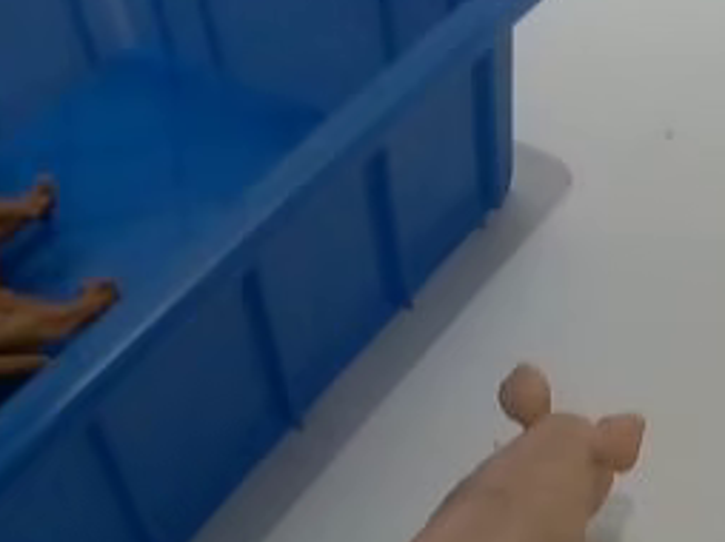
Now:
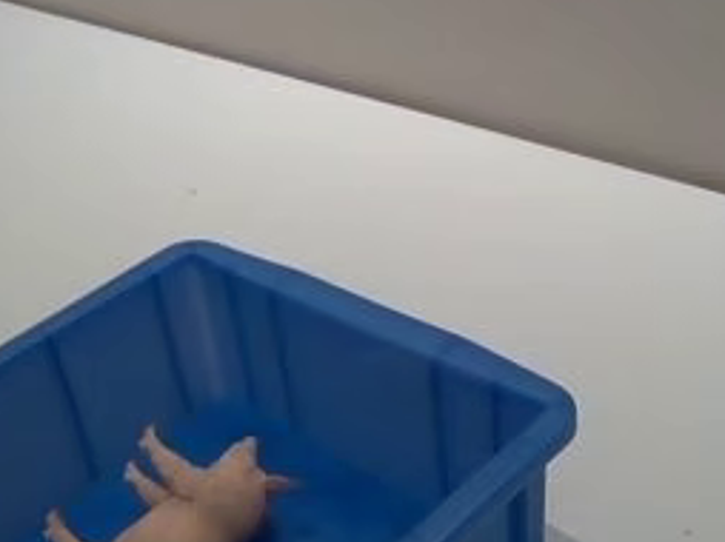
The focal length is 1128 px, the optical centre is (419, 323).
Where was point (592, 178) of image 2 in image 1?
out of view
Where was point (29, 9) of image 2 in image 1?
out of view
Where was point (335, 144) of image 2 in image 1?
out of view
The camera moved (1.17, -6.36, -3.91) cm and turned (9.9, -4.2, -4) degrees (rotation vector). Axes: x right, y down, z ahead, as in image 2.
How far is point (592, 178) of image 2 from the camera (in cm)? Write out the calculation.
In image 1: out of view, so can't triangulate
Estimated depth ≈ 59.2 cm
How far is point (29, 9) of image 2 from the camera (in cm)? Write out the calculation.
In image 1: out of view, so can't triangulate
Estimated depth ≈ 86.2 cm
